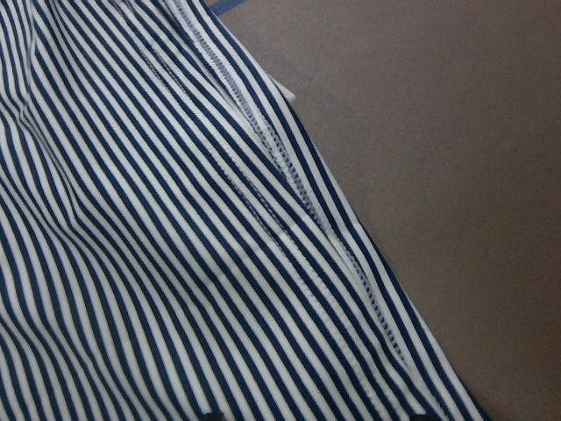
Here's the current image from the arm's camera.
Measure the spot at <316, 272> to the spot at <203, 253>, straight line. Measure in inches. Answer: Around 2.0 inches.
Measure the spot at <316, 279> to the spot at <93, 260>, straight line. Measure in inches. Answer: Around 4.2 inches.
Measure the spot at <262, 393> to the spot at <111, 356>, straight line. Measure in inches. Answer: Around 2.6 inches.
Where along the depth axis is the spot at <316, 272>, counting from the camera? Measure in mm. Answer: 175 millimetres from the camera.
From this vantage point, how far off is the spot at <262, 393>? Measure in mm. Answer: About 161 millimetres from the camera.
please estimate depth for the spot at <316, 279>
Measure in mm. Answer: The camera is 174 millimetres from the spot at <316, 279>.
